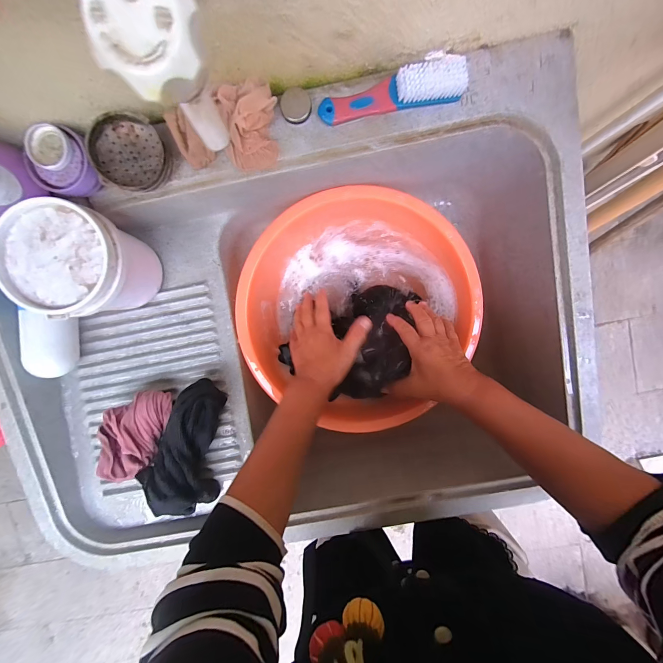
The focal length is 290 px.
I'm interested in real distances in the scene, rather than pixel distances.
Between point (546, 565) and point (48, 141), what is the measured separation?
187.0 cm

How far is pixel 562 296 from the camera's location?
36.2 cm

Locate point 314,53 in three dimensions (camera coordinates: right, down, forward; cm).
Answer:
(-1.7, -27.7, 28.9)

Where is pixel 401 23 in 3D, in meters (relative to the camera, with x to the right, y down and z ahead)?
(0.067, -0.295, 0.277)

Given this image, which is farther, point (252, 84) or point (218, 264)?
point (218, 264)

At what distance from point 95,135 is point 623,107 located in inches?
31.25

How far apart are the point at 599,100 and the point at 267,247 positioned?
1.944 ft

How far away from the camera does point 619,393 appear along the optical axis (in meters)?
1.152

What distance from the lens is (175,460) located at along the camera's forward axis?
1.257ft

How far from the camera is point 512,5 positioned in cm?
27.9

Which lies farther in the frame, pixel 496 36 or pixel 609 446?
pixel 609 446

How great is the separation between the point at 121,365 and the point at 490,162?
61.4 centimetres

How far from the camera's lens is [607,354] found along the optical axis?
114.3 centimetres

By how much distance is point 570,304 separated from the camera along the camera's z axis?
35.9 cm

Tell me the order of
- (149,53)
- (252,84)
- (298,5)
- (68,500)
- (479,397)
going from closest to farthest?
(149,53)
(298,5)
(252,84)
(479,397)
(68,500)

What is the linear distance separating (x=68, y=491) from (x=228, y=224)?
459 millimetres

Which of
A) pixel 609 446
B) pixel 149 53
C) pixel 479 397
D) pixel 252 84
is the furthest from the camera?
pixel 609 446

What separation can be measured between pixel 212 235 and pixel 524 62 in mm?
437

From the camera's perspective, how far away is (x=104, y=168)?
31.8 centimetres

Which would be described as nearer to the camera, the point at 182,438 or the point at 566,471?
the point at 566,471

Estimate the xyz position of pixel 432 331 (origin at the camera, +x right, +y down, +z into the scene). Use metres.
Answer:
(0.147, 0.000, 0.420)

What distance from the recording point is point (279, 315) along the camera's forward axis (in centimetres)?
53.3

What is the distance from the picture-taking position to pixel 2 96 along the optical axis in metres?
0.283
